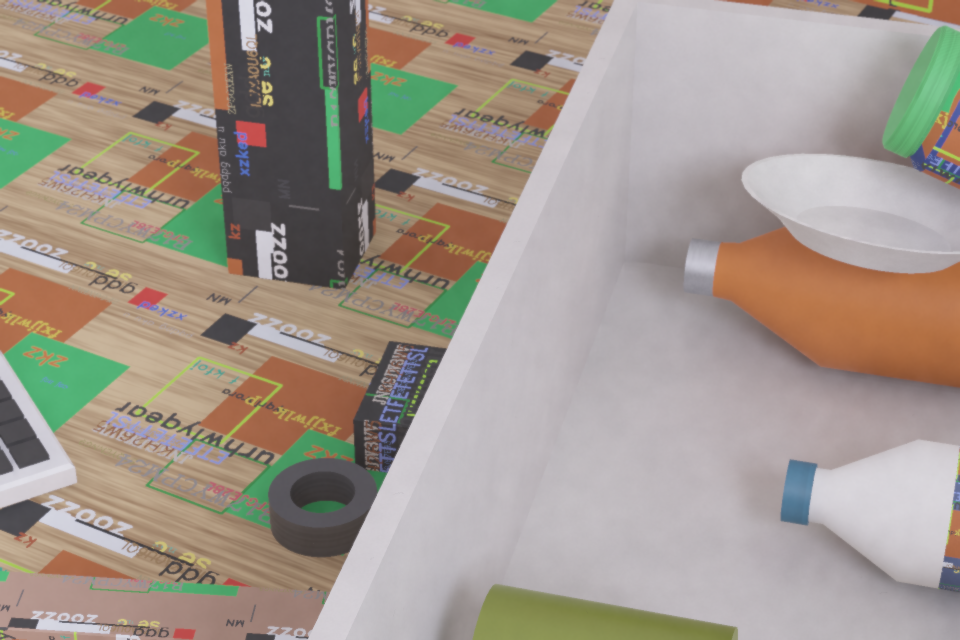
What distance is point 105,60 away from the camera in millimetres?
1418

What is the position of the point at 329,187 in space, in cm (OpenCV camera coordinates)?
(-8.4, -7.4, 114.7)

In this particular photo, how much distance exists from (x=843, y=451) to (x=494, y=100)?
420 millimetres

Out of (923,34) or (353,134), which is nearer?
(923,34)

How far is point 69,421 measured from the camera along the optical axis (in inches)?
42.65

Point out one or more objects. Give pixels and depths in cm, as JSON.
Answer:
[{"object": "plate", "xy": [861, 210], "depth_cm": 107.1}, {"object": "box", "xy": [392, 402], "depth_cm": 104.3}]

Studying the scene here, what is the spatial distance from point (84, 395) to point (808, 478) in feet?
1.291

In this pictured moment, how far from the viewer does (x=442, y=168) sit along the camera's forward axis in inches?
51.12

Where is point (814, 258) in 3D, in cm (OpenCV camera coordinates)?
(17.5, -3.2, 107.0)

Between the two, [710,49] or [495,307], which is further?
[710,49]

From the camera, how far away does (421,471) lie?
30.70 inches

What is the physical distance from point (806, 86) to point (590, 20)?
38.0 centimetres

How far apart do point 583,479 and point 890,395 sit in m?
0.182

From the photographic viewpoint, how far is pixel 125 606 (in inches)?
35.44

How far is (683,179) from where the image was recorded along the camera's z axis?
1.165 m

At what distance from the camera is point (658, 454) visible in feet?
3.463

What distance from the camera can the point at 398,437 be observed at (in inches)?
40.64

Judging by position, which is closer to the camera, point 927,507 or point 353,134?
point 927,507
